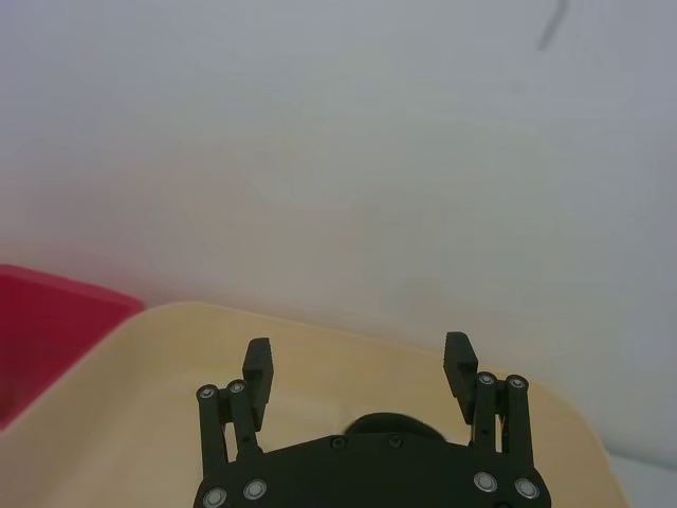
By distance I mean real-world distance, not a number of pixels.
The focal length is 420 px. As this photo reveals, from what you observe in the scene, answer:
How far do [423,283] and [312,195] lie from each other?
128 mm

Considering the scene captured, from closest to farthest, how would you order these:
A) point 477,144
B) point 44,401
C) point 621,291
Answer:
point 44,401 → point 477,144 → point 621,291

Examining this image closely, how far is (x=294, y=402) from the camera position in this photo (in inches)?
14.67

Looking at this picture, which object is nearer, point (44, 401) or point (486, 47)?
point (44, 401)

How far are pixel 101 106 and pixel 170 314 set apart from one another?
0.618ft

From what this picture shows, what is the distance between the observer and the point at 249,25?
0.308m

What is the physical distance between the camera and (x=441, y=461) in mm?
105

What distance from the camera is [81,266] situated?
43.4cm

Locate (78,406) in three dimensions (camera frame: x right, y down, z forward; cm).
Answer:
(-17.5, 10.4, 27.9)

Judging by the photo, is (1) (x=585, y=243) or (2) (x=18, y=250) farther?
(2) (x=18, y=250)

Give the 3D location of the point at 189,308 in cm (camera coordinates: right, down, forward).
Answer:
(-12.6, 4.7, 35.3)

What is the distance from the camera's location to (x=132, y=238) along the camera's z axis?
41.0 centimetres

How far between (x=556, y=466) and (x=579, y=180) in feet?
0.724

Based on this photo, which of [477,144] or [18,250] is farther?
[18,250]

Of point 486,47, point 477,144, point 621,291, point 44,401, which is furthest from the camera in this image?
point 621,291

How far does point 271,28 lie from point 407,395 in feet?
1.034

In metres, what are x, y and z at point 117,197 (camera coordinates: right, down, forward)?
(-0.208, -0.053, 0.391)

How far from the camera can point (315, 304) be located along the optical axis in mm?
409

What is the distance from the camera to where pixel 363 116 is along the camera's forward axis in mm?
324

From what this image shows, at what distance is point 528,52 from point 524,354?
0.872ft

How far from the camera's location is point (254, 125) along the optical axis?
1.118 ft

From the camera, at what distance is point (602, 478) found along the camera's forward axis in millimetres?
270

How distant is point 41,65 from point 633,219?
1.644ft
